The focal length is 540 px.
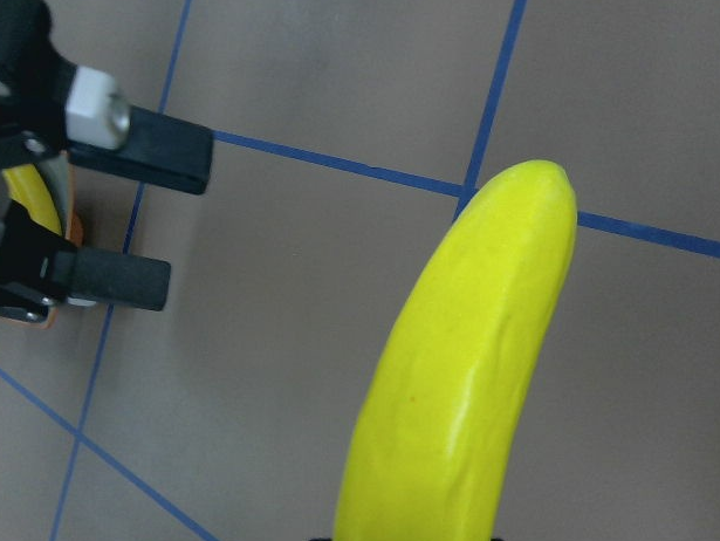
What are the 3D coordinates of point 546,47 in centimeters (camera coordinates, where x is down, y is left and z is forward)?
(-17.2, -14.3, 41.6)

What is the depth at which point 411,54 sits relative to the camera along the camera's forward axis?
1.559 feet

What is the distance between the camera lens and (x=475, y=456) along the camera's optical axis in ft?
0.38

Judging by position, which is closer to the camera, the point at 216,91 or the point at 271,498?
the point at 271,498

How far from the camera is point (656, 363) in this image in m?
0.36

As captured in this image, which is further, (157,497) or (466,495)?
(157,497)

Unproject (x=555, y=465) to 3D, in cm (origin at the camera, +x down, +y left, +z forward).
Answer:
(14.1, -14.2, 39.1)

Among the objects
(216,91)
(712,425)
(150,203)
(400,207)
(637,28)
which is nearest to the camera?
(712,425)

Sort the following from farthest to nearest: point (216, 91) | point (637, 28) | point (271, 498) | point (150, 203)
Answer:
point (150, 203), point (216, 91), point (271, 498), point (637, 28)

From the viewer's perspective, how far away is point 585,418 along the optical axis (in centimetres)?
38.3

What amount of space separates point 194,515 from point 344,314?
0.28m

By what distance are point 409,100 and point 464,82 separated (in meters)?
0.05

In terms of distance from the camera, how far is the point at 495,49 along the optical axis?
0.44 m

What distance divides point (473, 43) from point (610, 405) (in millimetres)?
301

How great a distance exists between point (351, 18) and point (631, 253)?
12.95 inches

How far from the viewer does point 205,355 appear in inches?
22.74

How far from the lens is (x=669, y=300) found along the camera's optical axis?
362 millimetres

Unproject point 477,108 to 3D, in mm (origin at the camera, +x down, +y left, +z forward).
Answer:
(-132, -95, 441)

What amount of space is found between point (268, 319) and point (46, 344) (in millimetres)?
392

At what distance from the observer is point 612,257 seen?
15.02 inches

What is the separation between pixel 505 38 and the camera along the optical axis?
0.43 metres

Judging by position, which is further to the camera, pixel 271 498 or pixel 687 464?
pixel 271 498

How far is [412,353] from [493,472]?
0.03 metres
